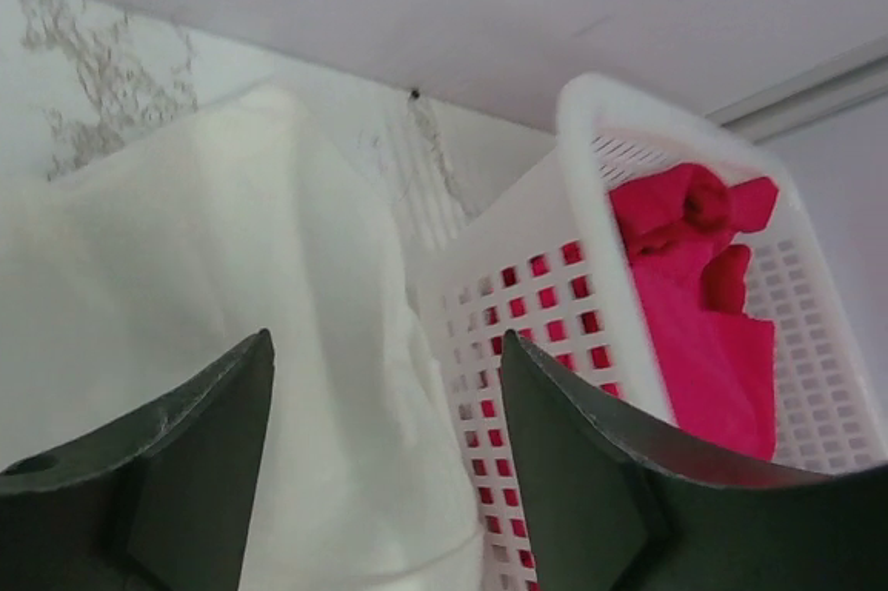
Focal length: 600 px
### How far must the jaws travel forward to reach the level of the white cloth at (x=65, y=300) in cm?
1.6 centimetres

### does the gripper need to shift left to line up with the white cloth at (x=65, y=300)
A) No B) Yes
B

